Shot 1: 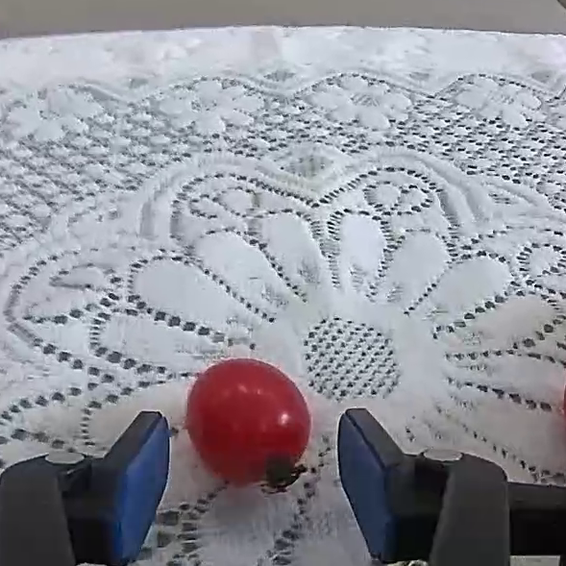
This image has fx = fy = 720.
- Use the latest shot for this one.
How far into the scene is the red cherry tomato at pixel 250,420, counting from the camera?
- 16.6 centimetres.
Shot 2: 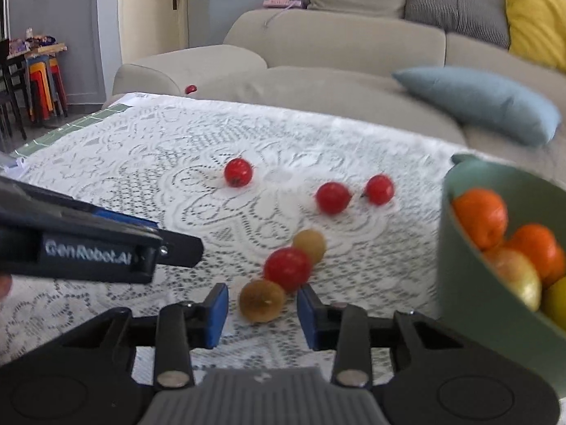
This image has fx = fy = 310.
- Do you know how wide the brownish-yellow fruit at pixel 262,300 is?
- 2.8 centimetres.
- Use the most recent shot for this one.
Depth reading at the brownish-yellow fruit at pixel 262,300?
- 17.7 centimetres.
